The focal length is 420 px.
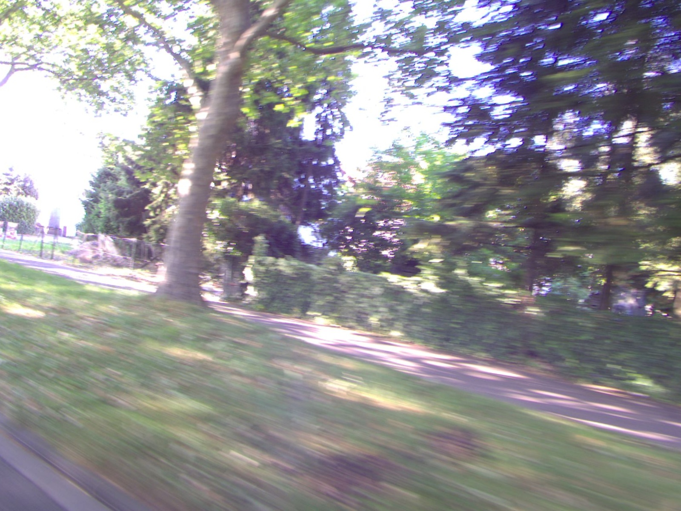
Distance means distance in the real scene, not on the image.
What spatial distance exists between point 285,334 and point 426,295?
389 cm

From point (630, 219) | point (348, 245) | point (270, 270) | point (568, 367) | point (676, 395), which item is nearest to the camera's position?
point (630, 219)

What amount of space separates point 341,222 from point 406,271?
387cm

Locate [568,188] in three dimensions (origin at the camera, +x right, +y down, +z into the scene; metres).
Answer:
(4.43, -1.24, 8.33)

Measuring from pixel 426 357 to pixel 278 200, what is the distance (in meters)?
11.6

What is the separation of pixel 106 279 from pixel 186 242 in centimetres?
993

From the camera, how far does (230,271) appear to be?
47.0 ft

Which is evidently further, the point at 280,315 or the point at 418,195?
the point at 418,195

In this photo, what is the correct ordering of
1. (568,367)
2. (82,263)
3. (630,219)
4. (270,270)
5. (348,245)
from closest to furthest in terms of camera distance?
1. (630,219)
2. (568,367)
3. (270,270)
4. (348,245)
5. (82,263)

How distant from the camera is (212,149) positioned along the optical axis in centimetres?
773

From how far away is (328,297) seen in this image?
11994 mm

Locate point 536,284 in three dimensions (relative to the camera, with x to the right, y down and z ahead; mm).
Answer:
(5229, 749, 11373)

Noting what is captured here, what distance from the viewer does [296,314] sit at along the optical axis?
39.9 feet

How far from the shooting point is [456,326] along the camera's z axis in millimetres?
10278

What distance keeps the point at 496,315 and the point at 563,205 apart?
4.60 meters

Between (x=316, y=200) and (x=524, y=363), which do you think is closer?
(x=524, y=363)

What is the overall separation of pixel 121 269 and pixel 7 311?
43.8ft

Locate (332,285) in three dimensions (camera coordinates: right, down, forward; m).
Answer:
(-0.23, 0.84, 12.02)

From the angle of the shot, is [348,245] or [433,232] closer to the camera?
[433,232]

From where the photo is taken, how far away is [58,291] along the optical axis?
810 centimetres

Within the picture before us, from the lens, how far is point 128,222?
2384cm

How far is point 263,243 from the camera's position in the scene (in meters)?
13.5

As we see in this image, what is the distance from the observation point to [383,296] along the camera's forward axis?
1128 cm
